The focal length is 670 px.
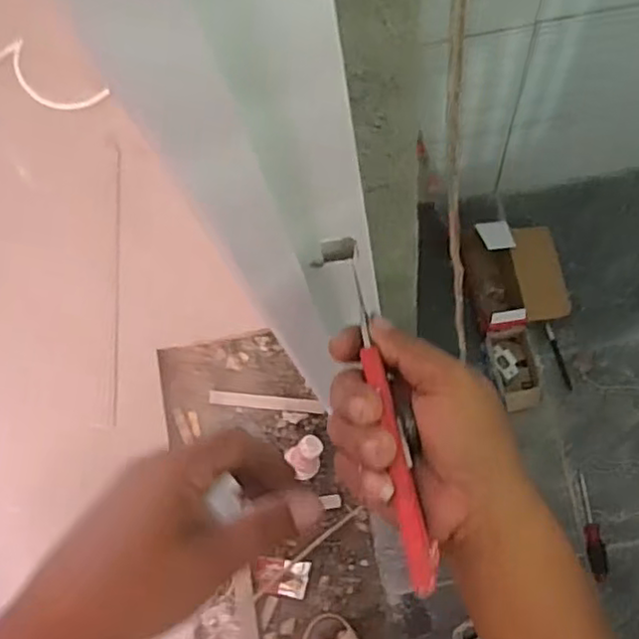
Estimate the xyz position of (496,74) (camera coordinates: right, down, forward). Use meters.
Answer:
(0.295, -0.391, 1.130)

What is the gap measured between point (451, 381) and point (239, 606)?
1.045m

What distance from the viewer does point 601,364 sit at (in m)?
1.265

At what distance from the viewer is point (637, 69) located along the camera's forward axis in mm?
1206

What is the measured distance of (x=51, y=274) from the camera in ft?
4.848

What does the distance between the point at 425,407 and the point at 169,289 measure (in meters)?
1.181

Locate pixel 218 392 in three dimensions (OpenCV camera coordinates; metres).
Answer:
(-0.195, 0.154, 1.359)

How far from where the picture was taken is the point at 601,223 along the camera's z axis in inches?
51.21

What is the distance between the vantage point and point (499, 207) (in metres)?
1.428

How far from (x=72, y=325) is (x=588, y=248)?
3.452 ft

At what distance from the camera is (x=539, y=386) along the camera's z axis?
1263 millimetres

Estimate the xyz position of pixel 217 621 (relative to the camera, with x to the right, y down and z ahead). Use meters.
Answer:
(-0.187, 0.564, 1.203)

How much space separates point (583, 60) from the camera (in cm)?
124.8

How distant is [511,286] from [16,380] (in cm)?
100.5

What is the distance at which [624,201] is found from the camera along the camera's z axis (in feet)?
4.275

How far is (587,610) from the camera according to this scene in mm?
299

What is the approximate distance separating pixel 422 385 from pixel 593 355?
106.8cm
